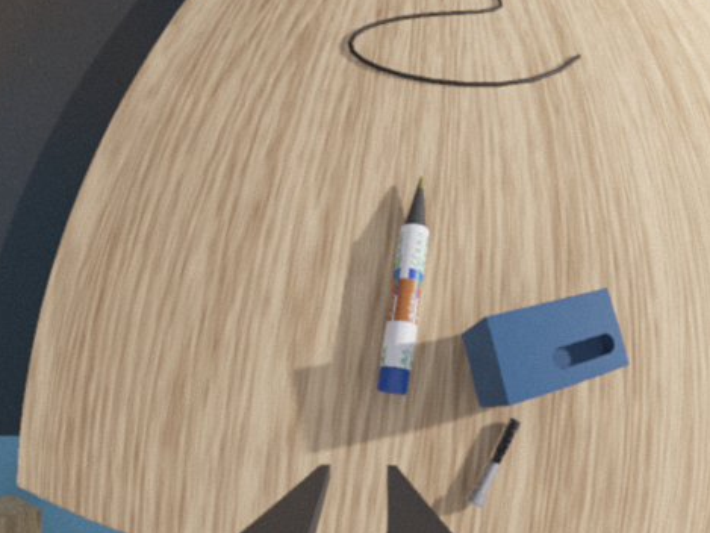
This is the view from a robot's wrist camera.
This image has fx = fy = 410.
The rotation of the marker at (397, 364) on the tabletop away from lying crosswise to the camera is 80 deg.
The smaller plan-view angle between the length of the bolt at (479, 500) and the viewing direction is 29 deg.
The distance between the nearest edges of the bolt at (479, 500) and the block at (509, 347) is 0.01 m.
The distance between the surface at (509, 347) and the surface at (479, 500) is 0.09 m.
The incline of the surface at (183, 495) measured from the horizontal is 0 deg.
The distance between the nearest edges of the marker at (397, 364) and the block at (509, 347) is 0.03 m.
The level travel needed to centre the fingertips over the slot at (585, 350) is 0.13 m.
